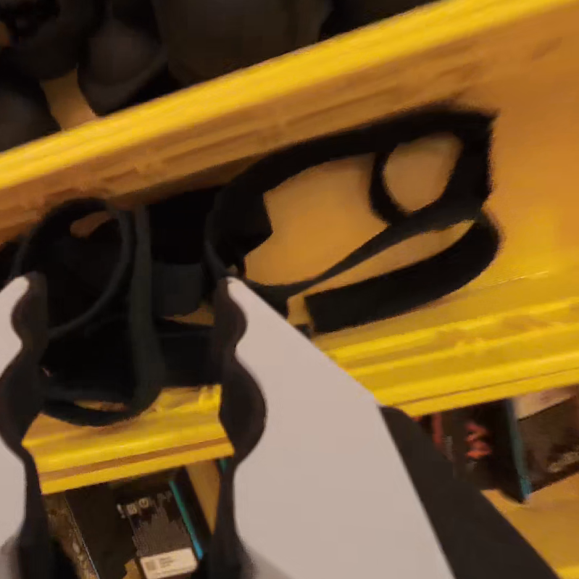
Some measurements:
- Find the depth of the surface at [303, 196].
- 28.9 centimetres
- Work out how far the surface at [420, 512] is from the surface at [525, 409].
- 21.9 centimetres
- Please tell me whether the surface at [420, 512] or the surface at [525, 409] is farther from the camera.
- the surface at [525, 409]
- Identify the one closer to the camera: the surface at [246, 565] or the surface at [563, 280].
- the surface at [246, 565]
